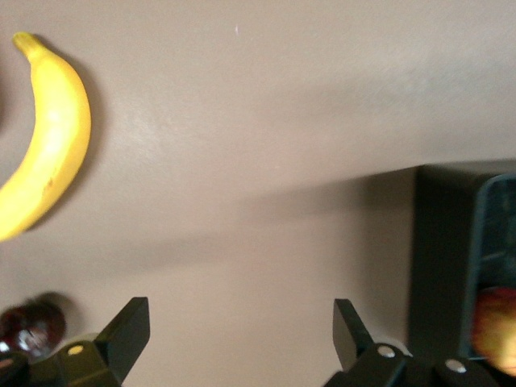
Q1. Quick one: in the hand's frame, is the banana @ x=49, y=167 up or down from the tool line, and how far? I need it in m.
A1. It's 0.078 meters up in the gripper's frame.

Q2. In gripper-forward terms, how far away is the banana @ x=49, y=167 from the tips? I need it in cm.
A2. 10.3 centimeters more.

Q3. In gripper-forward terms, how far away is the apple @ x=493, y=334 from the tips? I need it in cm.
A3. 10.4 centimeters more.

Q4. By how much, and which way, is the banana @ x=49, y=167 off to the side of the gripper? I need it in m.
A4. About 0.167 meters left, I think.

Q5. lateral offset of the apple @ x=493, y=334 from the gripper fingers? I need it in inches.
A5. 8.5 inches right or so.

